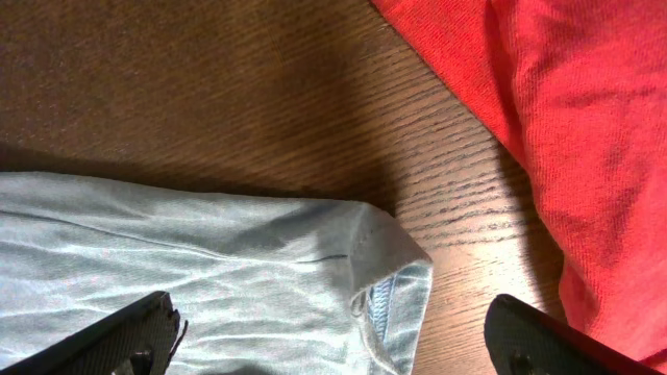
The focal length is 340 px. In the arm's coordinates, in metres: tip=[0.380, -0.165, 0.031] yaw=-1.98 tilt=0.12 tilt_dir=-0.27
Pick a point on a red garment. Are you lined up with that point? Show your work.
Red garment: pixel (552, 66)
Spot straight below the gripper: (332, 245)
Error right in the picture ≈ 0.062 m
Error up in the picture ≈ 0.066 m
Picture right, in the arm's axes = (cos(yaw), sin(yaw)) = (cos(-1.98), sin(-1.98)) = (-0.398, -0.917)
Picture up, in the arm's axes = (-sin(yaw), cos(yaw)) = (0.917, -0.398)
Move = error right × picture right + error up × picture up = 0.062 × (-0.398, -0.917) + 0.066 × (0.917, -0.398) = (0.036, -0.083) m
New position = tip + move = (0.380, -0.165) + (0.036, -0.083) = (0.416, -0.248) m
Length of the move = √(0.036² + (-0.083)²) = 0.090 m
Lined up (within 0.02 m)? 0.090 ≥ 0.02, so no
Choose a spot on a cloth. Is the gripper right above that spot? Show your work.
Cloth: pixel (293, 275)
Spot straight below the gripper: (332, 245)
Error right in the picture ≈ -0.016 m
Error up in the picture ≈ -0.013 m
Picture right, in the arm's axes = (cos(yaw), sin(yaw)) = (cos(-1.98), sin(-1.98)) = (-0.398, -0.917)
Picture up, in the arm's axes = (-sin(yaw), cos(yaw)) = (0.917, -0.398)
Move = error right × picture right + error up × picture up = -0.016 × (-0.398, -0.917) + (-0.013) × (0.917, -0.398) = (-0.006, 0.020) m
New position = tip + move = (0.380, -0.165) + (-0.006, 0.020) = (0.374, -0.145) m
Length of the move = √((-0.006)² + 0.020²) = 0.021 m
Lined up (within 0.02 m)? 0.021 ≥ 0.02, so no
